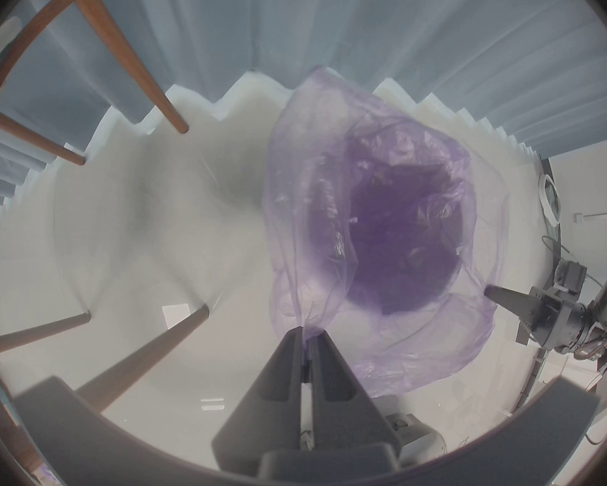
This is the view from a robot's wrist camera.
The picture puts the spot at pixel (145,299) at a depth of 34 centimetres.
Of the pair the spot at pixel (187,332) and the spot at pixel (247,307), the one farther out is the spot at pixel (247,307).
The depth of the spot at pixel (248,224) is 38 centimetres.
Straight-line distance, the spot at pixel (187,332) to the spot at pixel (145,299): 19 centimetres.
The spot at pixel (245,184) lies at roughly 38 centimetres from the camera.
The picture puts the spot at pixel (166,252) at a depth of 35 centimetres.
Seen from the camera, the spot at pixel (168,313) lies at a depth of 34 centimetres.
